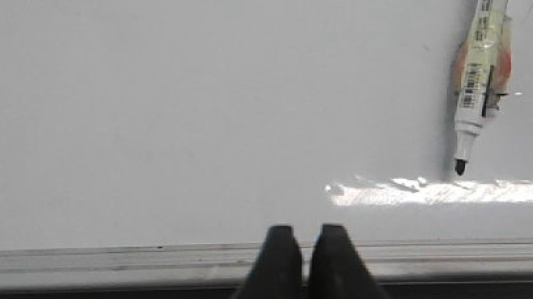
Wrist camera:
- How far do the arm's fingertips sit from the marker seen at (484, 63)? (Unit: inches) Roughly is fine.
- 9 inches
